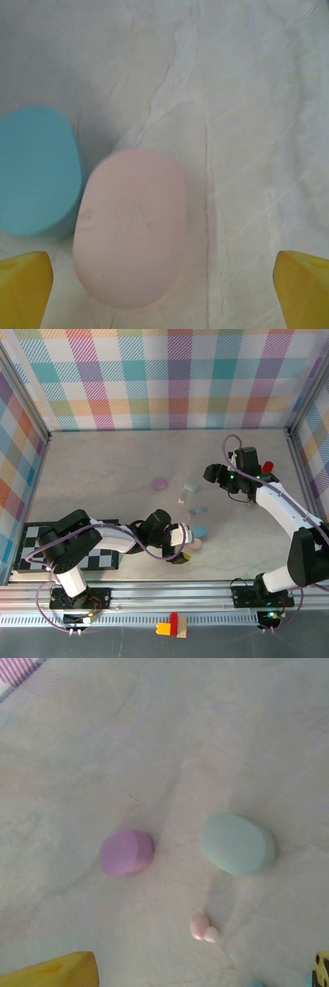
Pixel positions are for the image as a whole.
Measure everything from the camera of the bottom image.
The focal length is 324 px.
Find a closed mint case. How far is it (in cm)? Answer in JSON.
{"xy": [237, 843], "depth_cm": 23.2}
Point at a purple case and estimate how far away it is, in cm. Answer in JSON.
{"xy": [126, 851], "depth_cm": 30.5}
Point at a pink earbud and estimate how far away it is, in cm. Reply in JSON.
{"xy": [203, 927], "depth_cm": 26.8}
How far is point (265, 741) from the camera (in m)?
0.253
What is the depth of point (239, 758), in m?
0.266
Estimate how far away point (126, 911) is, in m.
0.337
